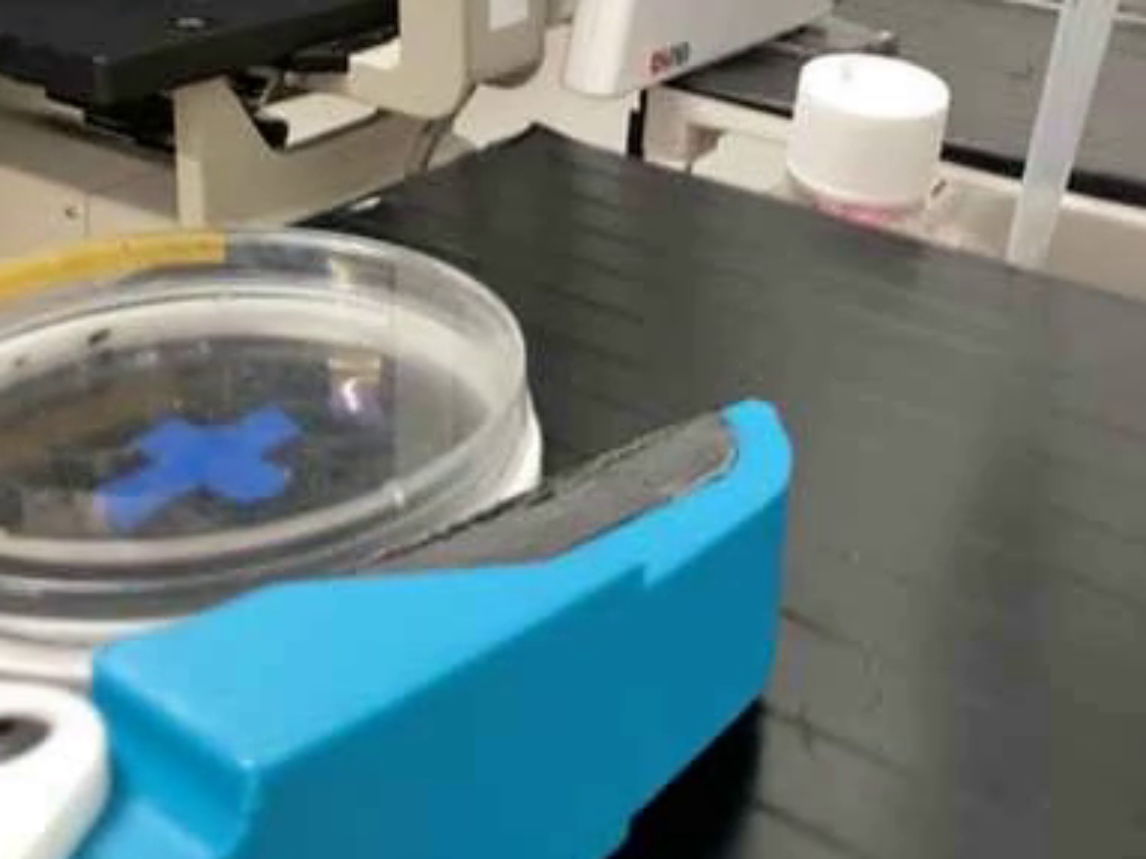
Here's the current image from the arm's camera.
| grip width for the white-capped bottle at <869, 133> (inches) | 1.5 |
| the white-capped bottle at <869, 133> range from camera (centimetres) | 33.8 |
